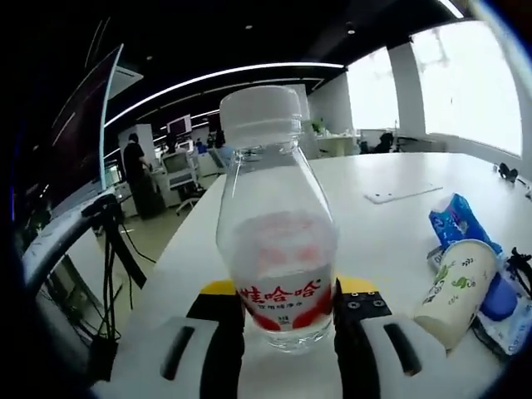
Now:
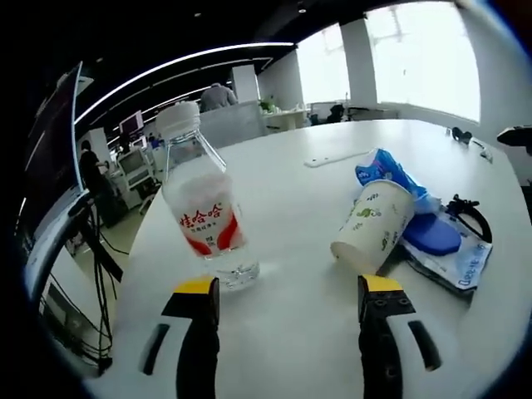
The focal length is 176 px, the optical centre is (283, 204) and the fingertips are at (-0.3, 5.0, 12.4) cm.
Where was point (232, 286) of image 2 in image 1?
[288, 349]
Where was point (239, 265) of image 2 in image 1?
[306, 334]
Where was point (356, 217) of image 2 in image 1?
[451, 287]
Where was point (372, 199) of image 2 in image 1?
[467, 264]
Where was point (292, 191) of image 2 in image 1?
[355, 231]
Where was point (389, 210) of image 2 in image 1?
[482, 279]
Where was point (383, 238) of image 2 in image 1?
[472, 313]
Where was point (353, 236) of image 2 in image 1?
[448, 312]
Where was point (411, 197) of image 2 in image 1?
[495, 258]
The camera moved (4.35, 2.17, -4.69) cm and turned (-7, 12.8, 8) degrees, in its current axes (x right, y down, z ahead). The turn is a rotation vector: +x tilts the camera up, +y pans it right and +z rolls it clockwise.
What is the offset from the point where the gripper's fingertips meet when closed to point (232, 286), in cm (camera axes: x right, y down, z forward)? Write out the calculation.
Same point in image 1: (288, 349)
Lens distortion: too large to triangulate
Depth ~ 16.4 cm
Right of the camera ~ -5.3 cm
Down from the camera ~ 8.5 cm
From the fingertips = (right, down, depth) - fingertips = (-5.3, 8.5, 16.4) - (-0.3, 5.0, 12.4) = (-5.0, 3.5, 4.0) cm
Between the fingers? no
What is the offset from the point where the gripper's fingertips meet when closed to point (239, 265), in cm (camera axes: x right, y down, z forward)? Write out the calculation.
Same point in image 1: (306, 334)
Lens distortion: too large to triangulate
Depth ~ 15.3 cm
Right of the camera ~ -4.1 cm
Down from the camera ~ 5.7 cm
From the fingertips = (right, down, depth) - fingertips = (-4.1, 5.7, 15.3) - (-0.3, 5.0, 12.4) = (-3.8, 0.7, 2.9) cm
Between the fingers? no
